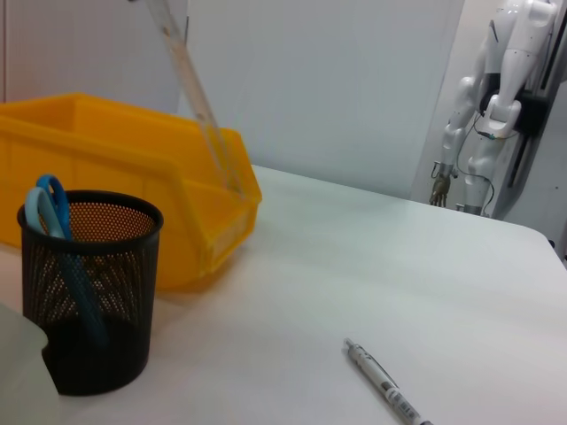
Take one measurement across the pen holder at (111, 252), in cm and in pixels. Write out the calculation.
True size ~ 13.0 cm
Edge pixels: (90, 190), (90, 394)
Size in the image = 394 - 190 = 204 px
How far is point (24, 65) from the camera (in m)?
0.517
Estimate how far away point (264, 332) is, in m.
0.427
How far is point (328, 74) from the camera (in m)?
0.809
